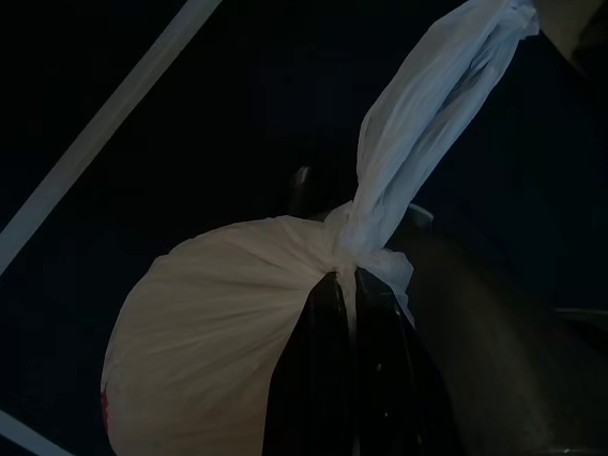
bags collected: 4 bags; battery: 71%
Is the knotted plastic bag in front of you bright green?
No, it's whitish.
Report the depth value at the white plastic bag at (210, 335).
~0.119 meters.
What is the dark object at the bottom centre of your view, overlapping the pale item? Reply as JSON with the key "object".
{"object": "gripper"}
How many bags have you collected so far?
I have collected 4 bags so far.
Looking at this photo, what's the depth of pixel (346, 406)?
~0.072 meters.
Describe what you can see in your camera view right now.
In a dimly lit scene, a dark gripper is at the gathered neck of a full, pale plastic bag, with a dark surface crossed by light stripes behind it.
